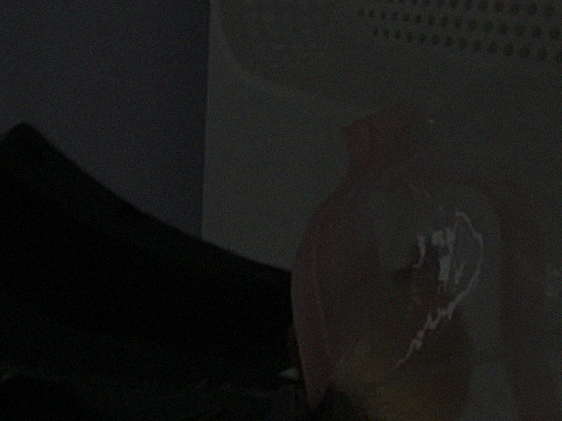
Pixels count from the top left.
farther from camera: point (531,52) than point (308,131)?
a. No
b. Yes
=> a.
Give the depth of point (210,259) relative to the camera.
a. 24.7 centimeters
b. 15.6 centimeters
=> a.
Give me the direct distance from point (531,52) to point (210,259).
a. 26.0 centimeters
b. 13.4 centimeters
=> a.
